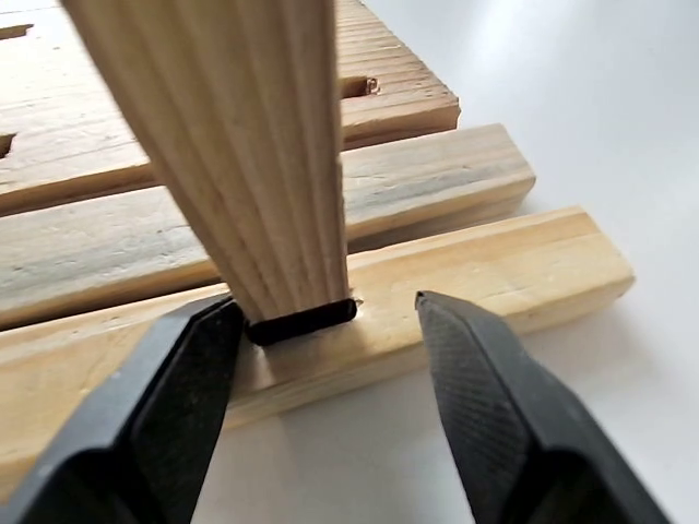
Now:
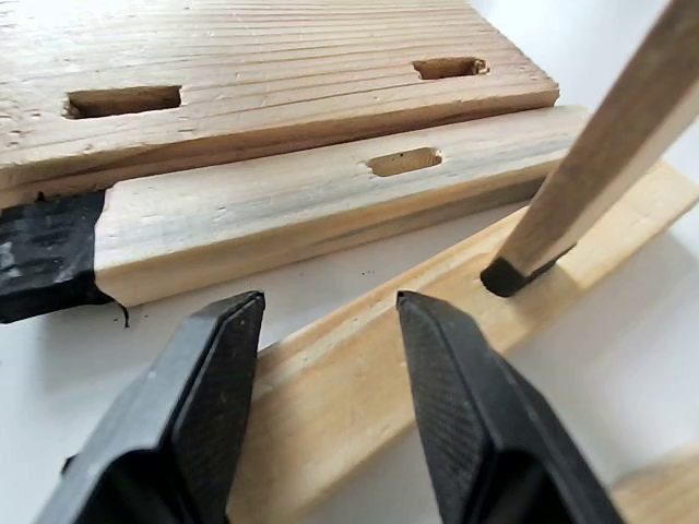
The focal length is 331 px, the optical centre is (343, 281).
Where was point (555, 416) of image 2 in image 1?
on the gripper
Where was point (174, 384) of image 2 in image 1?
on the gripper
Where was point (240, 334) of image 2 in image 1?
on the gripper
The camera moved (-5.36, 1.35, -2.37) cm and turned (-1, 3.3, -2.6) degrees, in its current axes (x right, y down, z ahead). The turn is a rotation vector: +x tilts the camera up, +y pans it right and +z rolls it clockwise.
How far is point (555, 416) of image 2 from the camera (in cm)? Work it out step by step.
Match in image 1: it moves with the camera, so can't triangulate
Depth by eye ≈ 5.7 cm
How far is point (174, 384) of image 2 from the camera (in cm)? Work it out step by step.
Match in image 1: it moves with the camera, so can't triangulate
Depth by eye ≈ 5.9 cm
